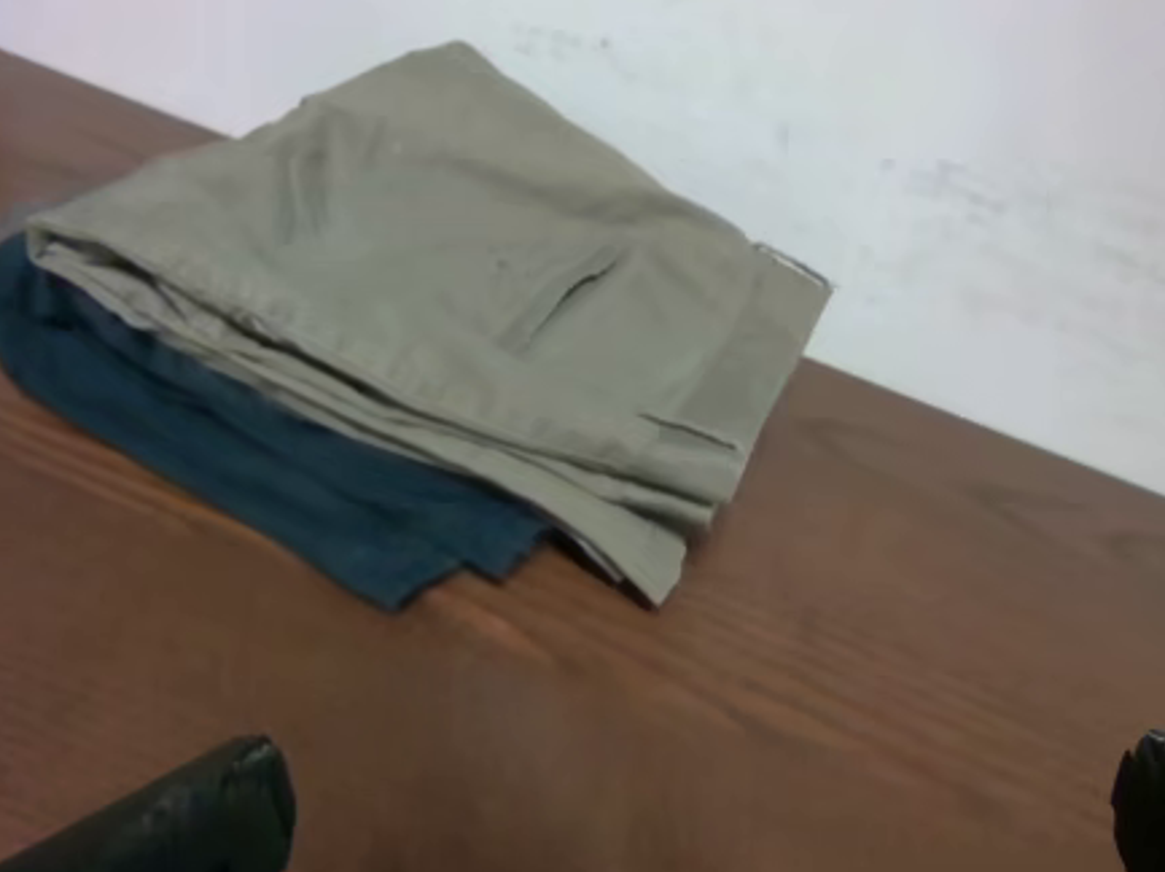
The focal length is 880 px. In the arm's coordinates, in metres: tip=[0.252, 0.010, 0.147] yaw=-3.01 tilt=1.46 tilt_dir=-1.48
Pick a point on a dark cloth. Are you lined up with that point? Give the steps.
Dark cloth: at (364, 510)
Spot straight below the gripper: below the picture
Error right in the picture ~ -0.082 m
Error up in the picture ~ 0.196 m
Picture right, in the arm's axes = (cos(yaw), sin(yaw)) = (cos(-3.01), sin(-3.01)) = (-0.991, -0.131)
Picture up, in the arm's axes = (-sin(yaw), cos(yaw)) = (0.131, -0.991)
Move = error right * picture right + error up * picture up = -0.082 * (-0.991, -0.131) + 0.196 * (0.131, -0.991) = (0.107, -0.183) m
Goal = tip + move = (0.252, 0.010) + (0.107, -0.183) = (0.359, -0.173) m
Length of the move = sqrt(0.107**2 + (-0.183)**2) = 0.212 m
Lined up (within 0.02 m)? 0.212 >= 0.02, so no
